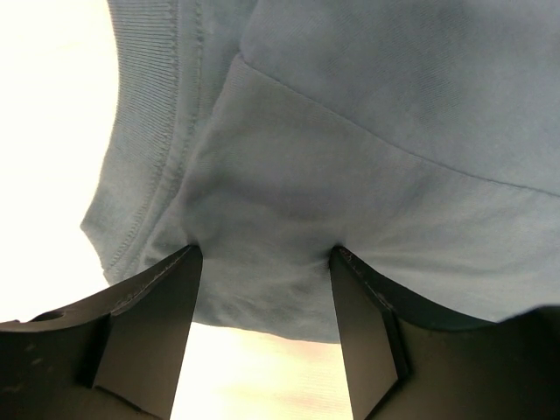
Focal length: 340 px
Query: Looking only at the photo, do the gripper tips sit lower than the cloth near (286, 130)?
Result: yes
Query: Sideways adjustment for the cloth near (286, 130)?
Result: 0.4 inches right
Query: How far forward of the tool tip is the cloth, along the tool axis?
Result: 0.7 inches
